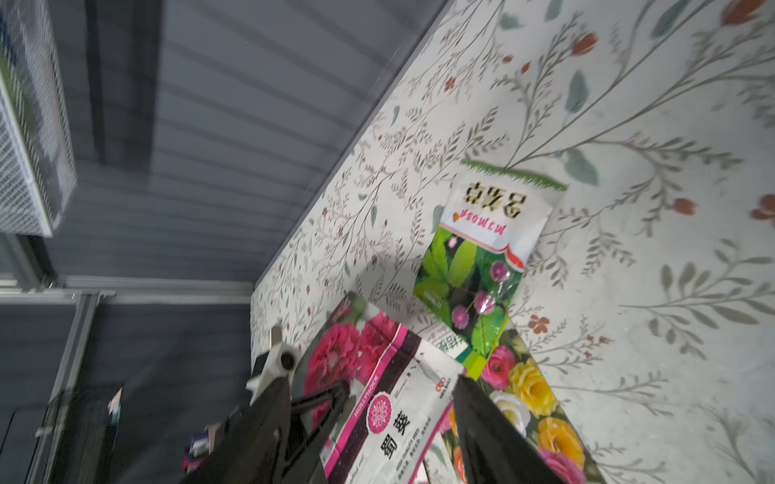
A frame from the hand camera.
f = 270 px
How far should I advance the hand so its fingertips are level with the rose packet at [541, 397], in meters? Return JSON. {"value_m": 0.068}
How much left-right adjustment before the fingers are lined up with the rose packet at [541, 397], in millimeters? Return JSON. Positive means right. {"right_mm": 122}
